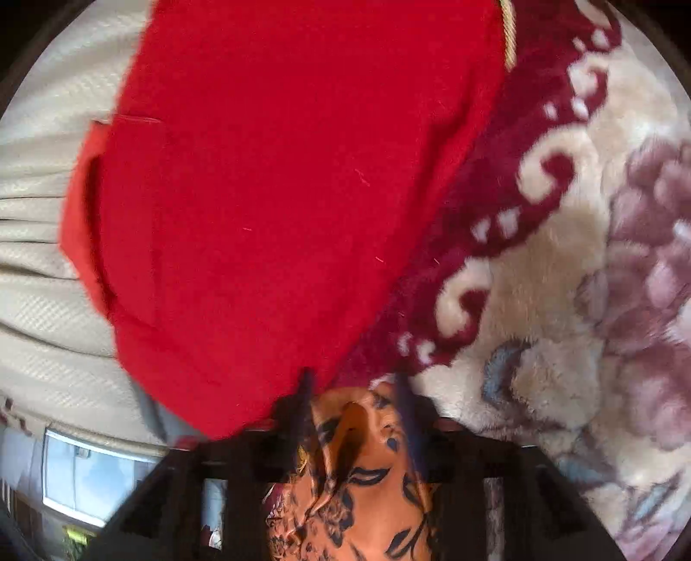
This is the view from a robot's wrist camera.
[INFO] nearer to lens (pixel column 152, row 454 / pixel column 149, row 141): pixel column 149, row 141
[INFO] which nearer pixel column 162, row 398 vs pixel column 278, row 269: pixel column 278, row 269
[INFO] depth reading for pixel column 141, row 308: 0.391 metres
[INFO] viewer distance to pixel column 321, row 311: 0.273 metres
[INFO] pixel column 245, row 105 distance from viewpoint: 0.205 metres
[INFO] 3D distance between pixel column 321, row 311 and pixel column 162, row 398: 0.550 metres
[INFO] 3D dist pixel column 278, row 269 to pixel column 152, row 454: 1.556 metres
